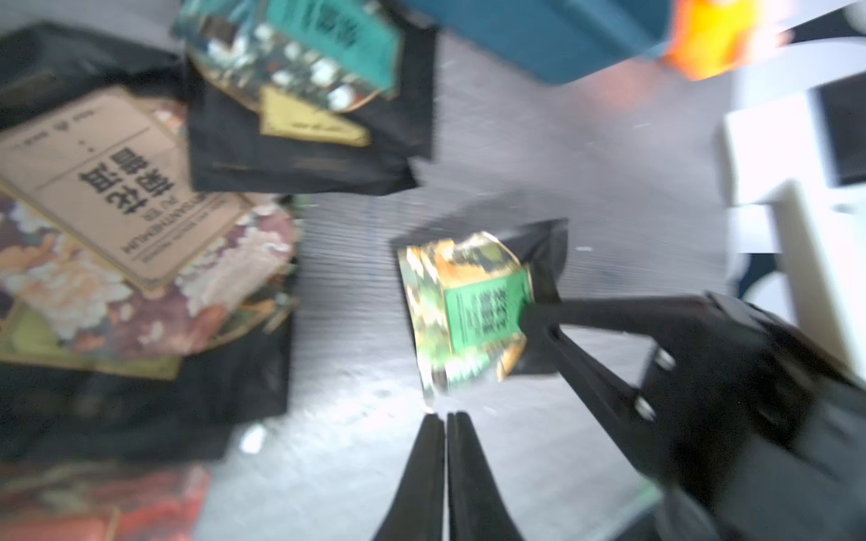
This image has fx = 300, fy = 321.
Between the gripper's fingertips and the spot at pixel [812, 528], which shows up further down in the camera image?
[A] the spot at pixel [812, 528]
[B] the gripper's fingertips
A
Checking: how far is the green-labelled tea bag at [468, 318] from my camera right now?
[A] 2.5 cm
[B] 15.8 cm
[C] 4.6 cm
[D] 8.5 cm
B
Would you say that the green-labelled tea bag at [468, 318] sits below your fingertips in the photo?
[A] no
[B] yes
A
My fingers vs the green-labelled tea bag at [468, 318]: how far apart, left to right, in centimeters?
1.5 cm right
